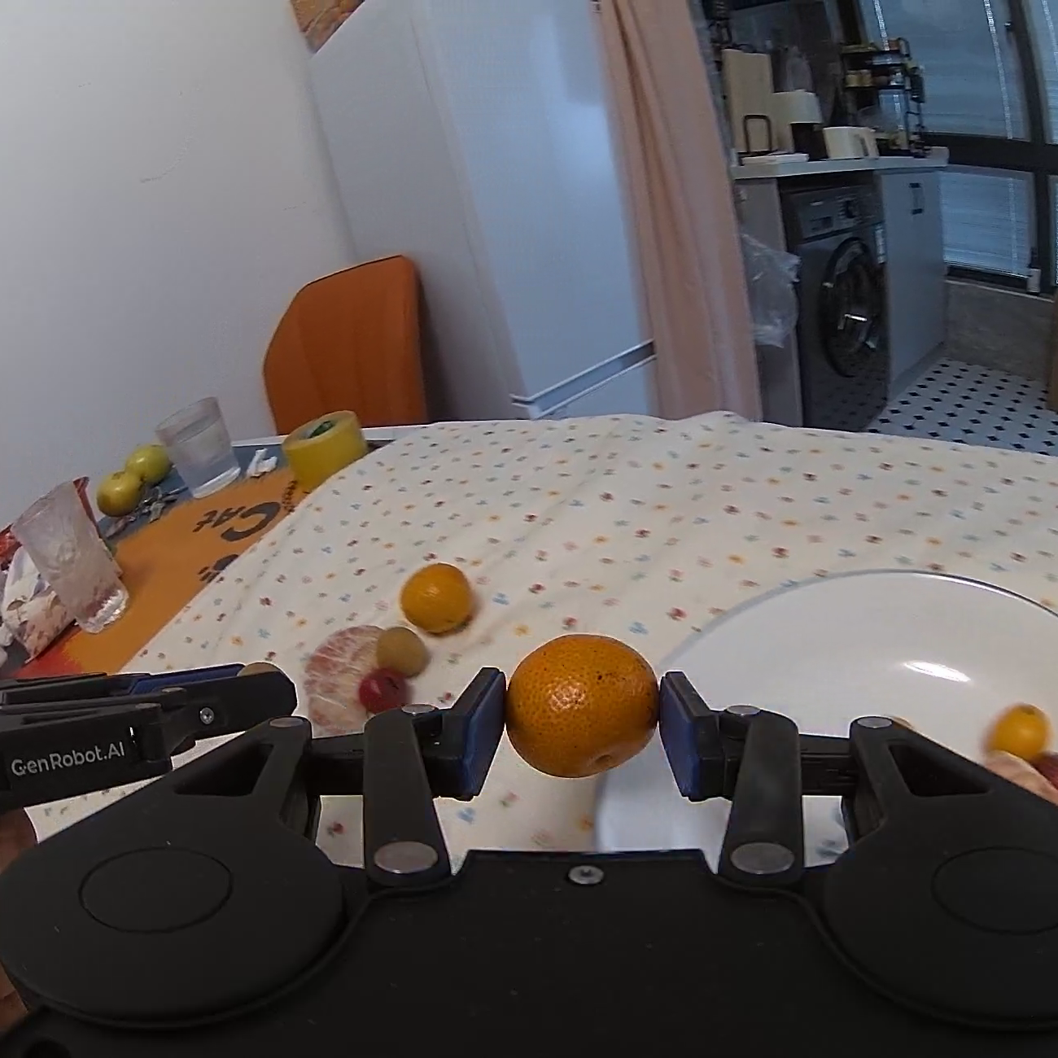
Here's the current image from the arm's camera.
How wide must the gripper open to fit around the small orange fruit at pixel [435, 596]? -> I'd say 3.9 cm.
How far away from the viewer does the white plate at pixel [932, 652] sit? -> Approximately 21.8 cm.
